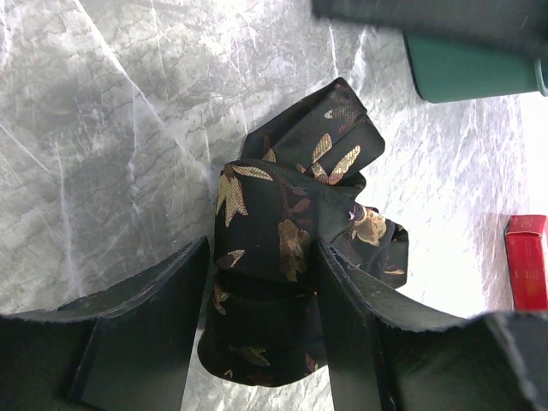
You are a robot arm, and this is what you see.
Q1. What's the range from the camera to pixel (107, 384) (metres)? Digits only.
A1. 0.066

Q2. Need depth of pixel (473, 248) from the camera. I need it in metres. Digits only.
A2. 0.380

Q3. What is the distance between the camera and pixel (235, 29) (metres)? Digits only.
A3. 0.161

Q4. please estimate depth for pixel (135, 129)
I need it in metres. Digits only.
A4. 0.133

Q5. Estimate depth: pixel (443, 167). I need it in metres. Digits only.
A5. 0.319

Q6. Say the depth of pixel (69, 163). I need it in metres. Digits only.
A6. 0.118

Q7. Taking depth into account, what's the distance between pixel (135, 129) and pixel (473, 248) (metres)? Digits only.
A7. 0.385

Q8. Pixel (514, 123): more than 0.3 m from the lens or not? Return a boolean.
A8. true

